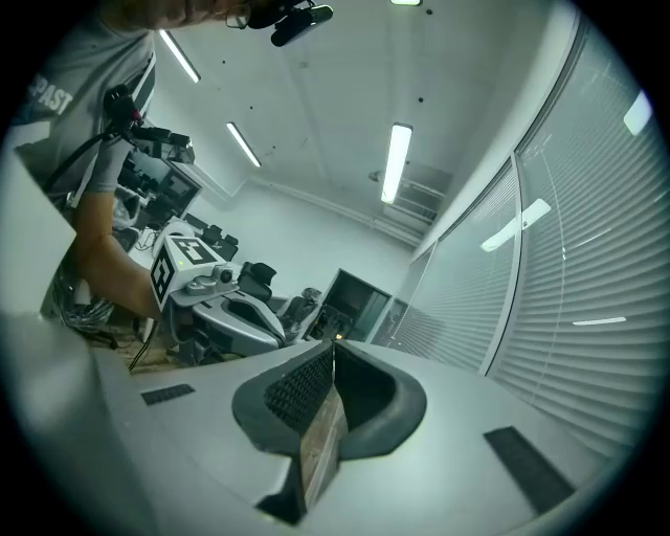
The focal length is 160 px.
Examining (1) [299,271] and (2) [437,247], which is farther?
(1) [299,271]

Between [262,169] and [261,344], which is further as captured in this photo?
[262,169]

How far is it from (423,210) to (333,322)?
9.494ft

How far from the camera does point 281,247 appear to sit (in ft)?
12.111

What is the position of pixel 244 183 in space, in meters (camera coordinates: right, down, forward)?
(-2.903, -2.548, 4.322)

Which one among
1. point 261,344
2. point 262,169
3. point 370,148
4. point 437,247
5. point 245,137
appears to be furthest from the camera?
point 262,169

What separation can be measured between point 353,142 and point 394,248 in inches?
89.20

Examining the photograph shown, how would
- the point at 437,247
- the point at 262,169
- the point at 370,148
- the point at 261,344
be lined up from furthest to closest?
the point at 262,169 → the point at 370,148 → the point at 437,247 → the point at 261,344

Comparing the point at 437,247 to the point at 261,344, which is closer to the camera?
the point at 261,344

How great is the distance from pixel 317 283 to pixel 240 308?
3.262m

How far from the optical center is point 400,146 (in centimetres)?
140.3

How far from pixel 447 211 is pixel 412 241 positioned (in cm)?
124.4

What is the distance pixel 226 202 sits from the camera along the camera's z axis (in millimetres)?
4243

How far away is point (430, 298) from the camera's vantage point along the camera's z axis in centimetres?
118.9

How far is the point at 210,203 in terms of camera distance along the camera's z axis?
12.614 feet

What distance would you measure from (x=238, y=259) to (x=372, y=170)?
12.457 ft

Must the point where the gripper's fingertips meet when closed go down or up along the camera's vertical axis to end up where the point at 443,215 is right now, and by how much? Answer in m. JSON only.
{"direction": "up", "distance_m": 0.749}

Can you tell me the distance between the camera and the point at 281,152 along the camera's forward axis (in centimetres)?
324.8

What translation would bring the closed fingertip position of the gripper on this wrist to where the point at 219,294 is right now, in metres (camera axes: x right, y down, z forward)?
(-0.143, -0.013, 0.070)

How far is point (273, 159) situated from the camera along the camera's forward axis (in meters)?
3.542

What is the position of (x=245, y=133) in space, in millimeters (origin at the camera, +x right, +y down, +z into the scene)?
(-2263, -3273, 2979)

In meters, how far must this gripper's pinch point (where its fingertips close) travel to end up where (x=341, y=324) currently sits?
3.416

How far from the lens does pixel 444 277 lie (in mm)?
1109

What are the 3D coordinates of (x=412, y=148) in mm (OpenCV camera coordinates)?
(1243, -1858, 2060)

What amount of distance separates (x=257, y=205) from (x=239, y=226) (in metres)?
0.774

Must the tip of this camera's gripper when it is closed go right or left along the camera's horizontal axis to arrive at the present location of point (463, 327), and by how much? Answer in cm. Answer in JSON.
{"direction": "right", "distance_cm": 59.7}

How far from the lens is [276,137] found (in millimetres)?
2876
